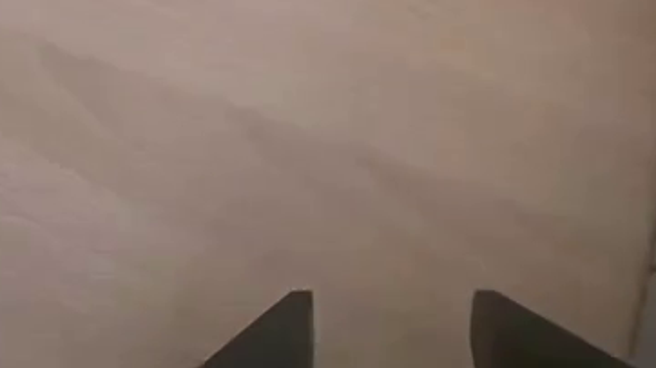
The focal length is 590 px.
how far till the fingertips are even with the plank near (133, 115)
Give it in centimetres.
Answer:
2 centimetres from the fingertips.
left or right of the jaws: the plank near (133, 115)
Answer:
The answer is left.
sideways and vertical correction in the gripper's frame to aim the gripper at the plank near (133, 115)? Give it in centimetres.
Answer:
Go 5 centimetres to the left and 3 centimetres up.
